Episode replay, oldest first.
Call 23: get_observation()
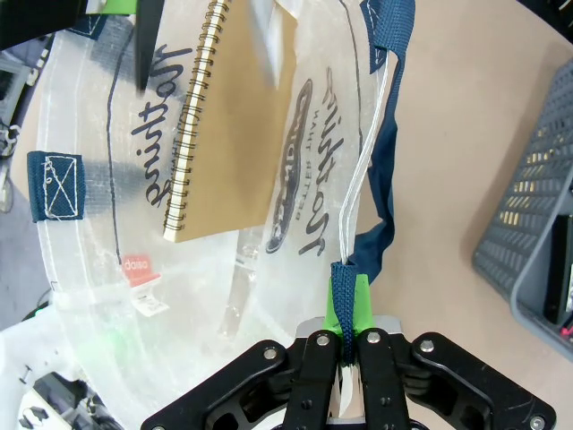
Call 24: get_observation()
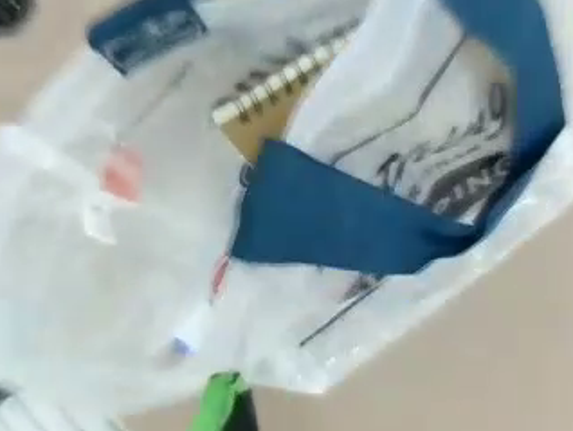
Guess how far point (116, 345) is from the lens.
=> ~409 mm
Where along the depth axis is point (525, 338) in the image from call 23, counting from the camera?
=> ~300 mm
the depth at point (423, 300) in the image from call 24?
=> ~423 mm
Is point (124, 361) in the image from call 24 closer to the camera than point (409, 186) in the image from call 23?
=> no
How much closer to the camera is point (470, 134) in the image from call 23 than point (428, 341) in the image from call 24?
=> 123 mm
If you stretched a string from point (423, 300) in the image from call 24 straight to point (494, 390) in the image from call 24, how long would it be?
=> ~86 mm
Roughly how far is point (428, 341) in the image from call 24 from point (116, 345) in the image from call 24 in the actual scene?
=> ~208 mm
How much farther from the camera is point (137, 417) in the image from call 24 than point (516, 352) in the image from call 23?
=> 125 mm
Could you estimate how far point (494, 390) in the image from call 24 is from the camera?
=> ~431 mm
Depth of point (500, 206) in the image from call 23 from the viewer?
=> ~298 mm
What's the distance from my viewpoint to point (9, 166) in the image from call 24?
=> ~376 mm
